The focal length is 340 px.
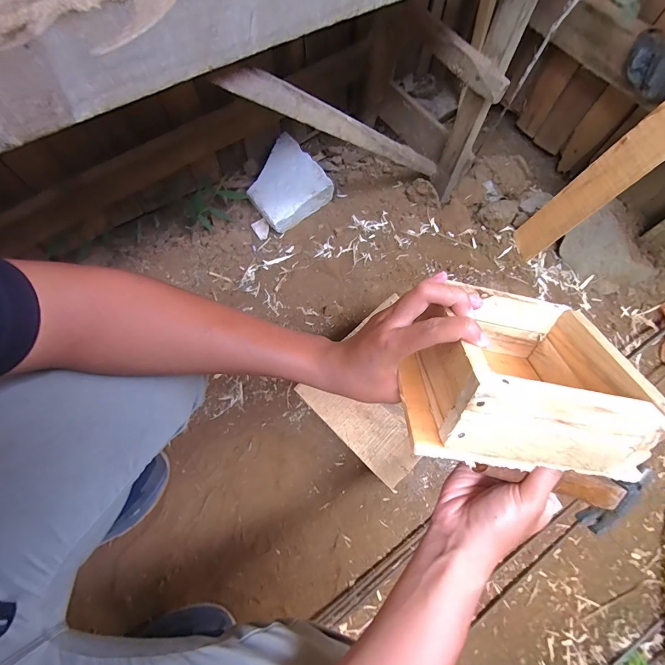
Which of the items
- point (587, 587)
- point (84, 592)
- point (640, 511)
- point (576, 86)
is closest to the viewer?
point (84, 592)

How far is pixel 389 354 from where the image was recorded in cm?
28.2

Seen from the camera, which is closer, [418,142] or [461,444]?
[461,444]

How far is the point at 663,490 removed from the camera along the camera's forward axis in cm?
73.7

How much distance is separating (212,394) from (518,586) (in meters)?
0.70

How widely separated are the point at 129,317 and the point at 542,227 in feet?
2.97

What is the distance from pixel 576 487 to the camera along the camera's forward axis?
1.086 feet

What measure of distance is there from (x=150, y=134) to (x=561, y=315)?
77.9cm

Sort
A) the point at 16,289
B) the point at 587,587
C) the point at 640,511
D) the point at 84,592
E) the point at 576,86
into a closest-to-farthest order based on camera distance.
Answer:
1. the point at 16,289
2. the point at 84,592
3. the point at 587,587
4. the point at 640,511
5. the point at 576,86

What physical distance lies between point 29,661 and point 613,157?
111.9cm

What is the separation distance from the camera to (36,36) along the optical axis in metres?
0.25

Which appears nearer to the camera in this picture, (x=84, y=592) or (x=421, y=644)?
(x=421, y=644)

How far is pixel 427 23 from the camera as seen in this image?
0.92 meters

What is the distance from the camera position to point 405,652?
0.25 metres

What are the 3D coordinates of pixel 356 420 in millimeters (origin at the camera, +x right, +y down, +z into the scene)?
(41, 148, 572)

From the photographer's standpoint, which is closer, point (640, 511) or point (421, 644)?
point (421, 644)

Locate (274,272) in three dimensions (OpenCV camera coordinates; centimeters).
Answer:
(-14.8, -15.0, 85.5)

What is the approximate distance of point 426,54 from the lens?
1.01 meters

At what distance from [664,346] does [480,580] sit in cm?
91.3

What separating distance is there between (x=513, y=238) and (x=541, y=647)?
2.841ft

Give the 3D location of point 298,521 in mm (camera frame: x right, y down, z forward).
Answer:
(-60, 334, 598)

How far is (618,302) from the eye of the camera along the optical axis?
87.5 cm

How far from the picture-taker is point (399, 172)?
3.323ft
